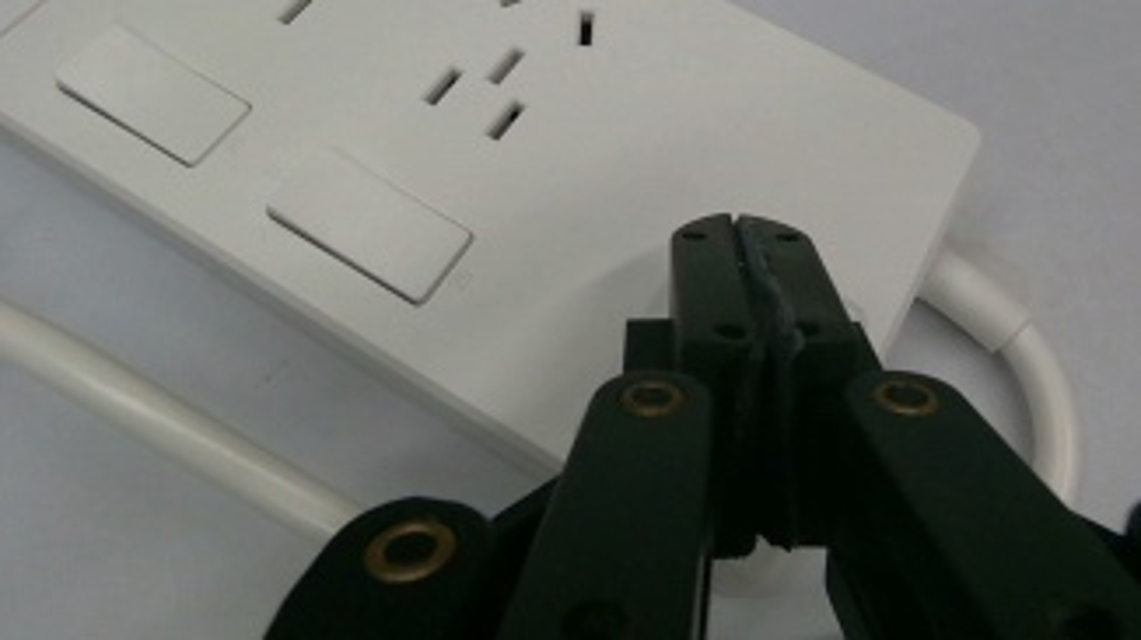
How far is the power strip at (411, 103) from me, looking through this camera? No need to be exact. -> 0.12 meters
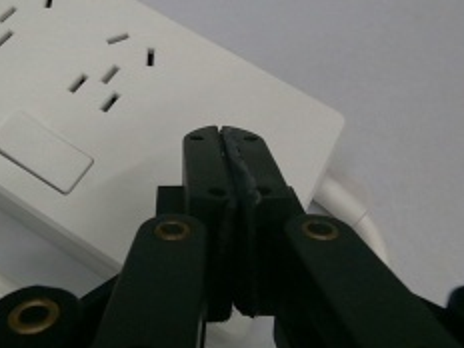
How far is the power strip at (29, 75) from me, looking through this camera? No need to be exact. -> 0.14 meters
